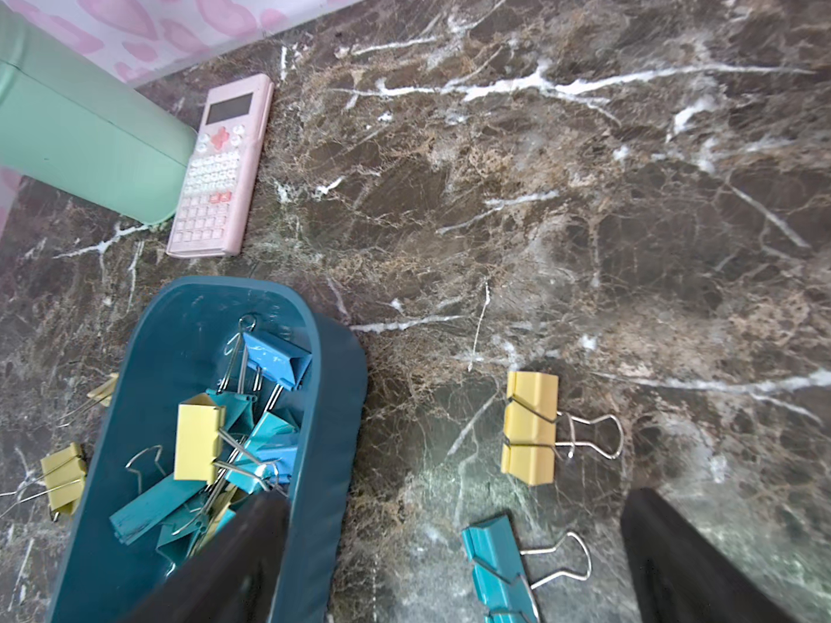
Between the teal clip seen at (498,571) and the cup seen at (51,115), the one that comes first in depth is the teal clip.
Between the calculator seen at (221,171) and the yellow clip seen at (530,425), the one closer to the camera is the yellow clip.
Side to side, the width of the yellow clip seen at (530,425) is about 1 inch.
